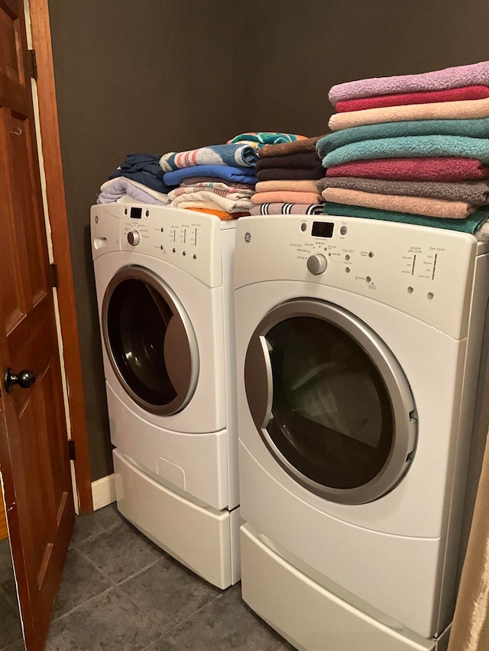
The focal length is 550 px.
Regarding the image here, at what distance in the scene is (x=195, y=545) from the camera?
5.52 feet

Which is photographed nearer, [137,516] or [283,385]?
[283,385]

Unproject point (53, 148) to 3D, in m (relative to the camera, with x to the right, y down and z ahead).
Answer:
(-0.61, -0.57, 1.75)

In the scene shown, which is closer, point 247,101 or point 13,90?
point 13,90

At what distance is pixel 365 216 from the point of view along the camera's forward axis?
1.17 m

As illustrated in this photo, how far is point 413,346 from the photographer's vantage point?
3.36ft

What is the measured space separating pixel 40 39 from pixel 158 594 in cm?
175

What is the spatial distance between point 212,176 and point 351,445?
817mm

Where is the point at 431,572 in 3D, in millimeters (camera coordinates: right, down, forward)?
(380, 504, 1109)

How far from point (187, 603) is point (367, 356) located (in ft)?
3.45

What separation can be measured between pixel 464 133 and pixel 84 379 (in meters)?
1.51

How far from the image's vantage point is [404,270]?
3.34 ft

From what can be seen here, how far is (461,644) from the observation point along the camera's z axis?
1.01 meters

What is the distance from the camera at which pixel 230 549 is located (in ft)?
5.33

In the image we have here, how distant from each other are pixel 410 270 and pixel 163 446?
39.4 inches

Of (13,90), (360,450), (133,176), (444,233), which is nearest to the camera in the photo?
(444,233)

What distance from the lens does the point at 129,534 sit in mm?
1978

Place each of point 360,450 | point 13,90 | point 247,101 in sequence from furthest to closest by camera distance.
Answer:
1. point 247,101
2. point 13,90
3. point 360,450

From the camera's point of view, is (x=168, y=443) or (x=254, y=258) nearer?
(x=254, y=258)

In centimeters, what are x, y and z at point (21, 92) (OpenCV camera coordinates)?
(-62, -65, 152)

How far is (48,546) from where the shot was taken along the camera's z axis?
63.2 inches

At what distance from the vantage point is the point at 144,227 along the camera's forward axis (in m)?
1.54

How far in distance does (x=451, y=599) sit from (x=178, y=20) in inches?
79.1
